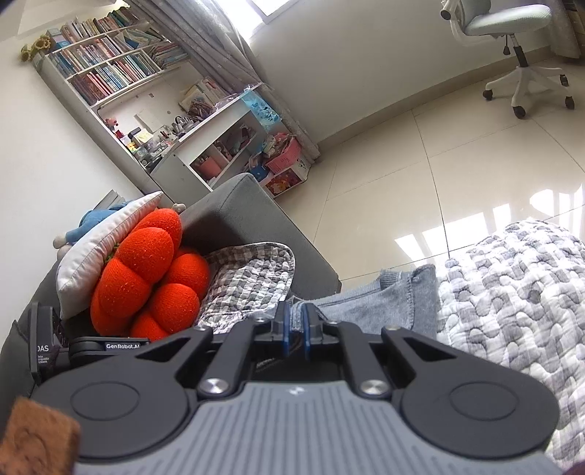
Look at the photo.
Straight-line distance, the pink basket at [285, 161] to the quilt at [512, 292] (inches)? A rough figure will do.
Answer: Going straight from the pink basket at [285, 161] to the quilt at [512, 292] covers 68 inches.
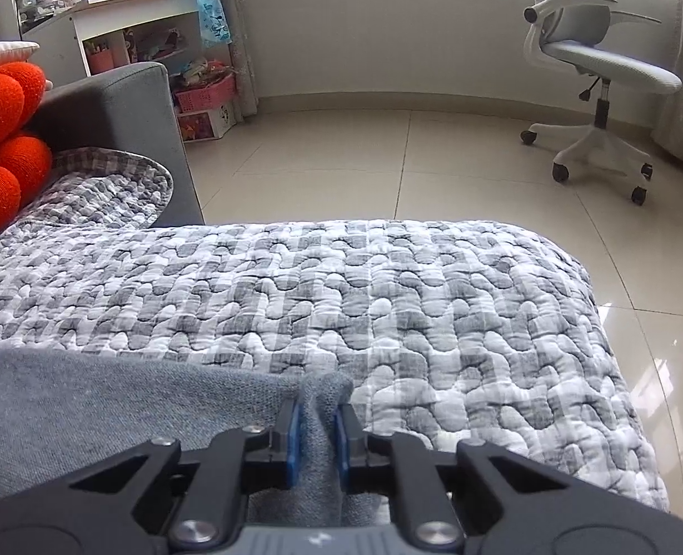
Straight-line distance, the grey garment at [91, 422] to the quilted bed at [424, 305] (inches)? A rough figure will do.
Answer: Going straight from the grey garment at [91, 422] to the quilted bed at [424, 305] covers 8 inches.
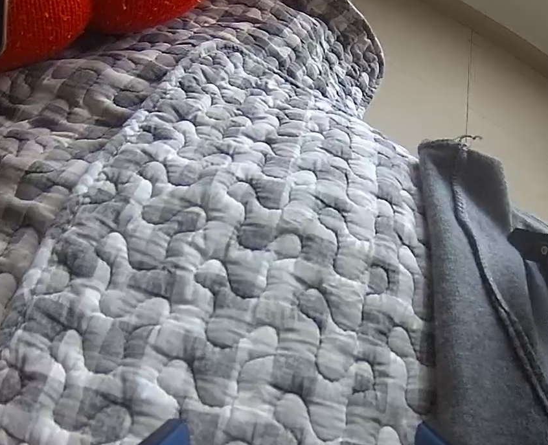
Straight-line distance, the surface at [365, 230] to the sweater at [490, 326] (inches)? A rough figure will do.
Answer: Going straight from the surface at [365, 230] to the sweater at [490, 326] covers 3 inches.
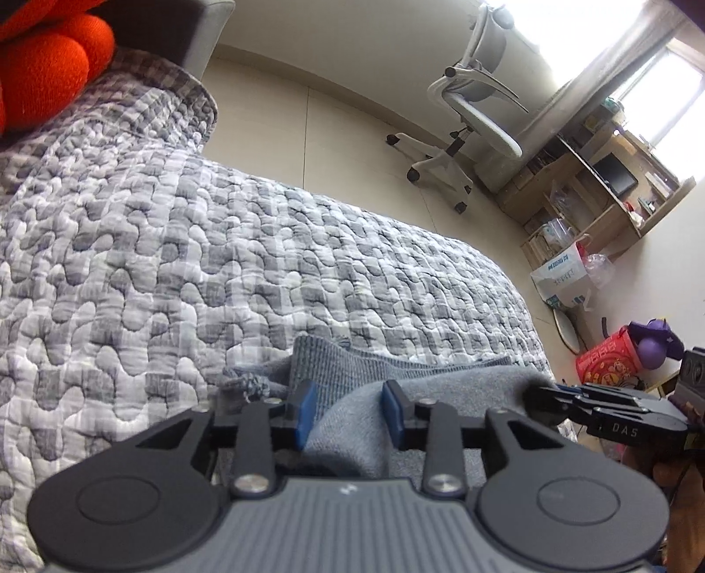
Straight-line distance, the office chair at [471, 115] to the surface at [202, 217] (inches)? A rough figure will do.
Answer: Going straight from the office chair at [471, 115] to the surface at [202, 217] covers 59 inches.
